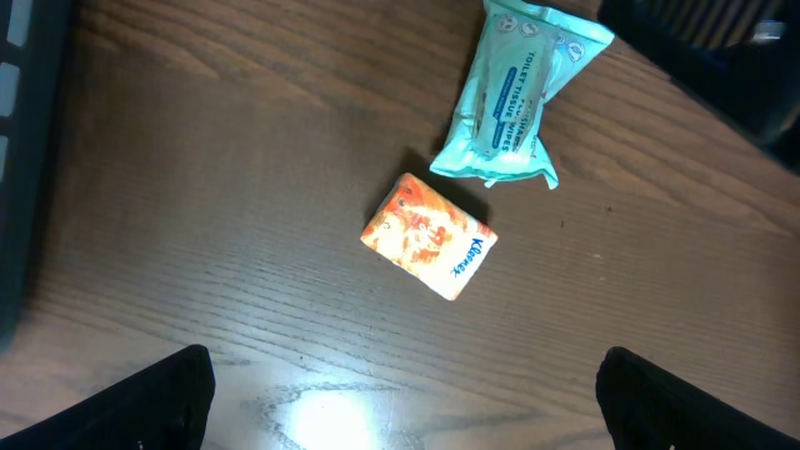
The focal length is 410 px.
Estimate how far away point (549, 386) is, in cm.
31.0
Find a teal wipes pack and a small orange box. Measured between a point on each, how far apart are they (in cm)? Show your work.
Teal wipes pack: at (540, 44), depth ≈ 24.2 cm
Small orange box: at (423, 233), depth ≈ 25.6 cm
Gap across the image ≈ 13.3 cm
Depth gap = 25.6 - 24.2 = 1.4 cm
Distance = sqrt(gap across the image^2 + depth gap^2) = sqrt(13.3^2 + 1.4^2) = 13.4 cm
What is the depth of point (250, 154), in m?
0.27
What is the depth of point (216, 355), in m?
0.28
